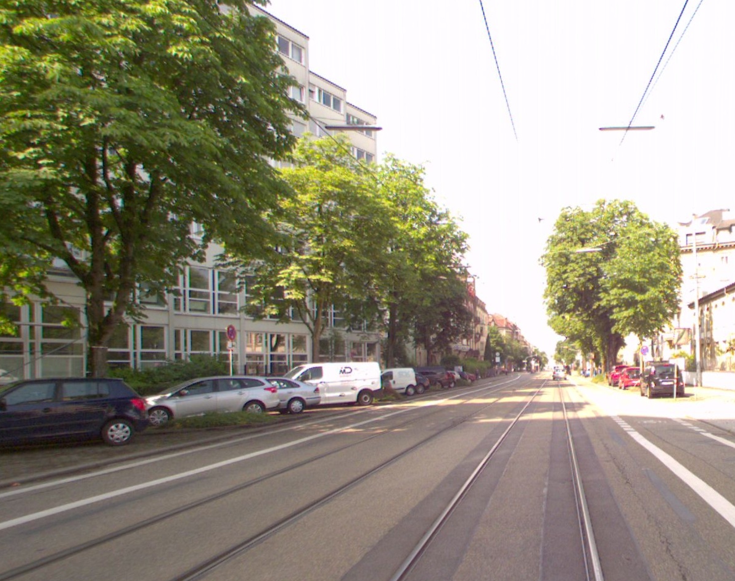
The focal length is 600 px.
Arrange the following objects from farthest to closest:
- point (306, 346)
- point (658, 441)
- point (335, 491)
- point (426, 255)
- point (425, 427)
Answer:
1. point (306, 346)
2. point (426, 255)
3. point (425, 427)
4. point (658, 441)
5. point (335, 491)

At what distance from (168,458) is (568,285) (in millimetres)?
43016

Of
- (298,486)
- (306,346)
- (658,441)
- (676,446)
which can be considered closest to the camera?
(298,486)

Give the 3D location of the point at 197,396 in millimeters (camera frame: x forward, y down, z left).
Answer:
(20844, 3365, 4993)

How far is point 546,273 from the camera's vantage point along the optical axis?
58.0 meters

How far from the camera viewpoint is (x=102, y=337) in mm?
27885

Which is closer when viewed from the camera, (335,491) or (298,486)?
(335,491)

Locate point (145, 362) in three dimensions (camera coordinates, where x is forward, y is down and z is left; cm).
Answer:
(3654, 399, 1106)

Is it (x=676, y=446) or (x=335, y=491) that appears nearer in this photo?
(x=335, y=491)

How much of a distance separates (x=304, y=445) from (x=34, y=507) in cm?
549

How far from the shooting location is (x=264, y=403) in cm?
2173

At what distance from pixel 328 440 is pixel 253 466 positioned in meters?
3.49

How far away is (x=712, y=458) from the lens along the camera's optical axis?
27.4ft

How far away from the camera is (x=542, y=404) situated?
22.2m

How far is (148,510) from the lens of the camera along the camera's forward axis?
7393mm

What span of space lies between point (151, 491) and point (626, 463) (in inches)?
256

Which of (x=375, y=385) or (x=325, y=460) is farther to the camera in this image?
(x=375, y=385)

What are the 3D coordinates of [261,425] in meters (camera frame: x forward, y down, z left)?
(18.27, 3.83, 2.80)

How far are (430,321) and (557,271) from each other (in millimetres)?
12072

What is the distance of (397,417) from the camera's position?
18892 mm

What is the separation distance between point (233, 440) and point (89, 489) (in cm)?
584

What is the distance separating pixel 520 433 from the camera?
12911mm

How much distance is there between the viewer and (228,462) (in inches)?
439
